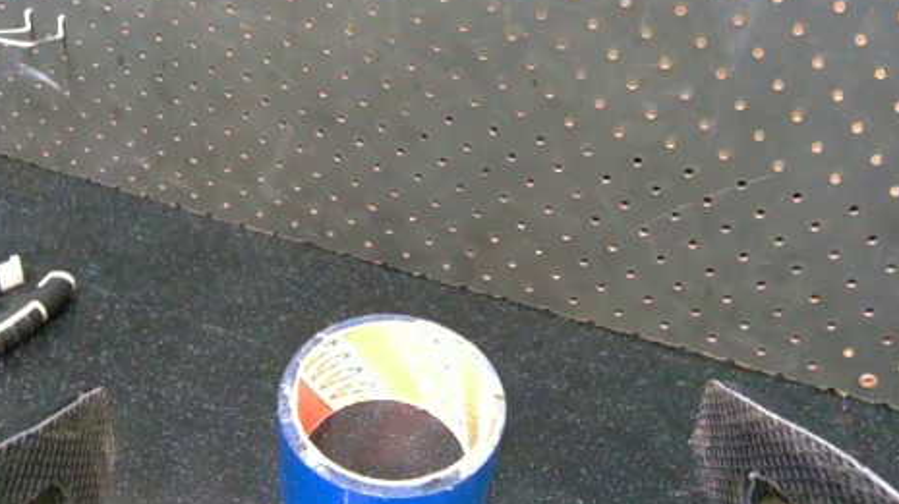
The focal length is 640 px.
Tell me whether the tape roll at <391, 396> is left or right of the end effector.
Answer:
left
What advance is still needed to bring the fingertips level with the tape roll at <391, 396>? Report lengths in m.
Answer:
0.151 metres
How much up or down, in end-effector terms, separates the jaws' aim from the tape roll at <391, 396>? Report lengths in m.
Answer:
down 0.155 metres
